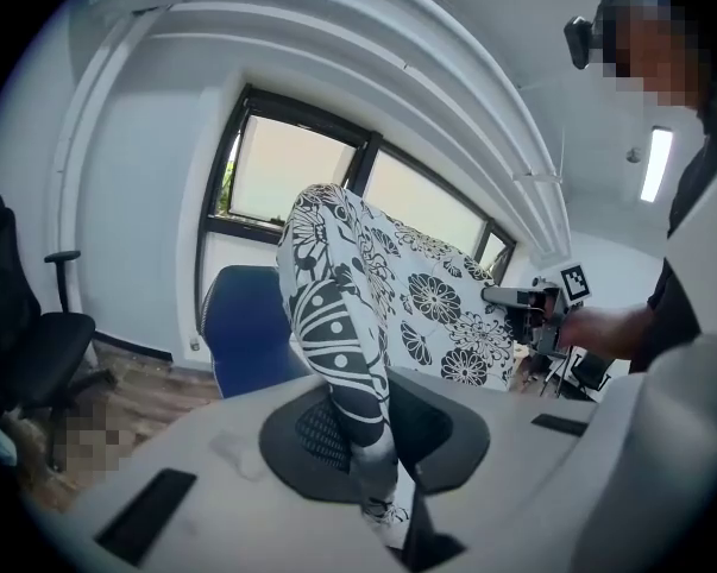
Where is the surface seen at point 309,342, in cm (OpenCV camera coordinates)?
(-2.5, 2.9, 8.9)

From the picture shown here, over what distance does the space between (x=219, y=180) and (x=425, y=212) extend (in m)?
1.420

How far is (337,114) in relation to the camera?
0.829 metres

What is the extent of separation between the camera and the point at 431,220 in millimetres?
1365

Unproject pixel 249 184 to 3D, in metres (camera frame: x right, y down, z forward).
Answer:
(-0.716, -0.655, 0.969)

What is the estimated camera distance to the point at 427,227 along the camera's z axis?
138.3 centimetres

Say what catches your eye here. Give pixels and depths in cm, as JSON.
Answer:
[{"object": "printed fabric", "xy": [364, 434], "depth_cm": 7.9}]

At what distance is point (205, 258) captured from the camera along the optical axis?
919mm

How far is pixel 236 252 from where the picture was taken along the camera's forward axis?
982 mm

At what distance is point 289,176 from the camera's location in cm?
103.1

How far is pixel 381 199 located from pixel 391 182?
14.3cm

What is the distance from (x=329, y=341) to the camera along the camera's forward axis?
0.284 ft

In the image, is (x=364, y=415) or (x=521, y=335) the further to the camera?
(x=521, y=335)

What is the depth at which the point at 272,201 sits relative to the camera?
1.082 metres

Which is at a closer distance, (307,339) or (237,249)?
(307,339)

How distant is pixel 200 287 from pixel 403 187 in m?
1.523

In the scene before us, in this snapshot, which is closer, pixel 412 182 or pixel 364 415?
pixel 364 415

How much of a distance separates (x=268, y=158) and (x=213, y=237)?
597mm
